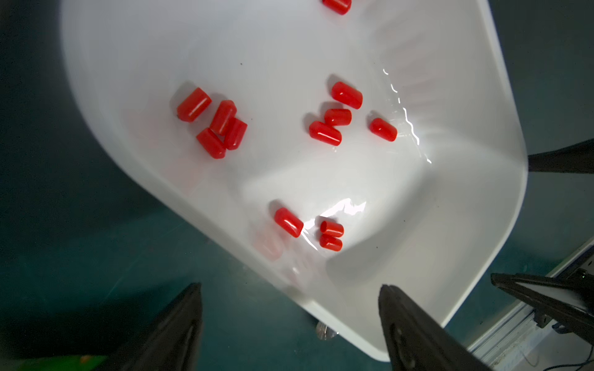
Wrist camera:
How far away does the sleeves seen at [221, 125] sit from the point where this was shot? 12.4 centimeters or so.
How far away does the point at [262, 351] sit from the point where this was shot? 17.2 centimeters or so.
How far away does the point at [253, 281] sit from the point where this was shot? 15.8 centimeters or so.
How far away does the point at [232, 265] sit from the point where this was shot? 14.9 centimeters or so.
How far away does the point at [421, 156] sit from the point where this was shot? 19.0 centimeters or so.
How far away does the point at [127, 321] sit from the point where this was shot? 13.1 centimeters or so.
